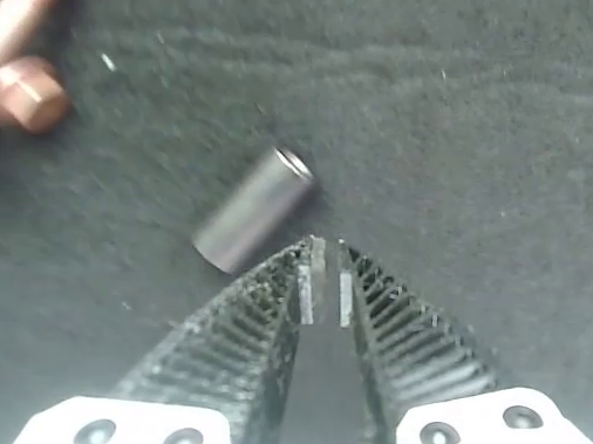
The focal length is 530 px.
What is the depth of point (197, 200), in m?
0.156
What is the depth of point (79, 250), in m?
0.159
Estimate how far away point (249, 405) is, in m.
0.080
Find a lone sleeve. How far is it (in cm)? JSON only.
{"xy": [254, 210], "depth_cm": 14.7}
